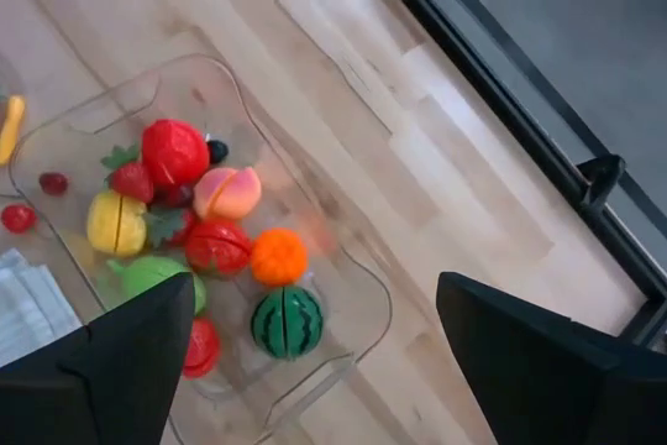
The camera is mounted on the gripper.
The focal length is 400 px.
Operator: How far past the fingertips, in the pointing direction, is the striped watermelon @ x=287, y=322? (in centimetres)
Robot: 17.2
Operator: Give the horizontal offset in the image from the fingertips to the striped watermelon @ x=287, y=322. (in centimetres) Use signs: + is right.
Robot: -1.3
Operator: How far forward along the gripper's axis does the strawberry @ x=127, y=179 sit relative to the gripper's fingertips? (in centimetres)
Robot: 21.9
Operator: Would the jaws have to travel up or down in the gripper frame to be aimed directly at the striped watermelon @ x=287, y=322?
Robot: down
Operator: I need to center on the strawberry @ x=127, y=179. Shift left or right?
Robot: left
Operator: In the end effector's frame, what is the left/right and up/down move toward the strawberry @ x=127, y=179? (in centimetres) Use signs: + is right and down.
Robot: (-14.2, 2.6)
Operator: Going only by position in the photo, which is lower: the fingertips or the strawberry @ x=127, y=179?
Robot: the fingertips
